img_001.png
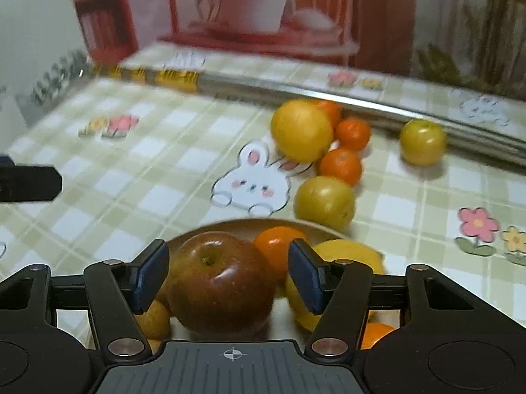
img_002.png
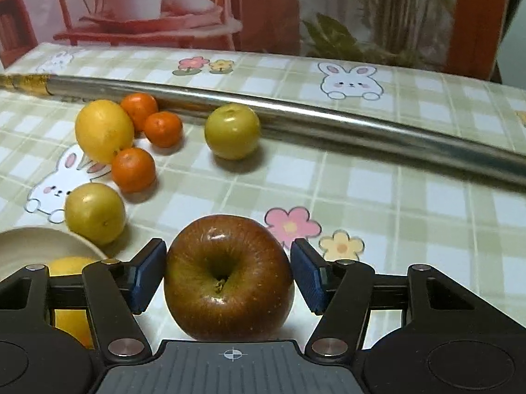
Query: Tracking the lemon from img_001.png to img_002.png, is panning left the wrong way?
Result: No.
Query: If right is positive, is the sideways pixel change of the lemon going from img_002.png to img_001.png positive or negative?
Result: Positive.
